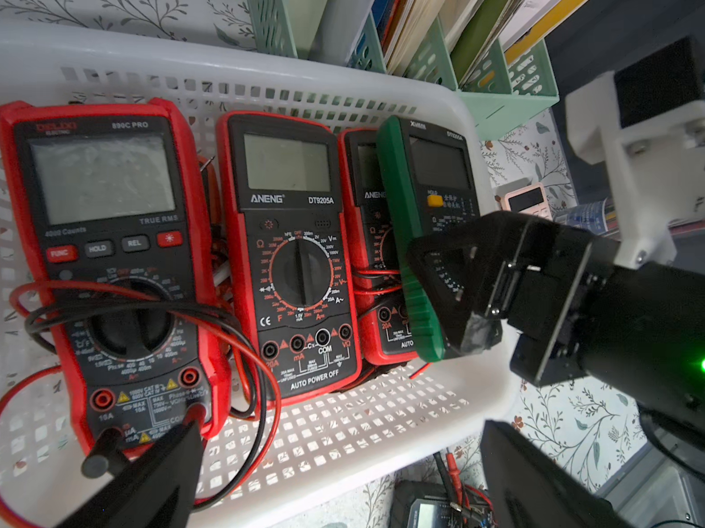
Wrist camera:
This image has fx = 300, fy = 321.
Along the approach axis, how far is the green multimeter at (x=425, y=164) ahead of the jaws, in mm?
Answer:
About 182 millimetres.
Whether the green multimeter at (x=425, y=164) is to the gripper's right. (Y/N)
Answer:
Y.
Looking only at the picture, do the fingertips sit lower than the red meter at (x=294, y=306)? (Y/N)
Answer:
Y.
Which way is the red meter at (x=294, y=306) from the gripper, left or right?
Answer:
It's left for the red meter at (x=294, y=306).
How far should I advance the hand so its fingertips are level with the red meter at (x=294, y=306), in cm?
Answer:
I'd say 10.9 centimetres.
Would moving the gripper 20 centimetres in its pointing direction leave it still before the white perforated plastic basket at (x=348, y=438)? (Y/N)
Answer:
N.
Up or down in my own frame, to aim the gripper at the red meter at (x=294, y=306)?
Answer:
In the tool frame, pointing straight at the red meter at (x=294, y=306) requires the gripper to move down.
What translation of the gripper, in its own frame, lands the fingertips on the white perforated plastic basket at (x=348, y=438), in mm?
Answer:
Shift 8 millimetres to the right, 107 millimetres down and 75 millimetres forward.
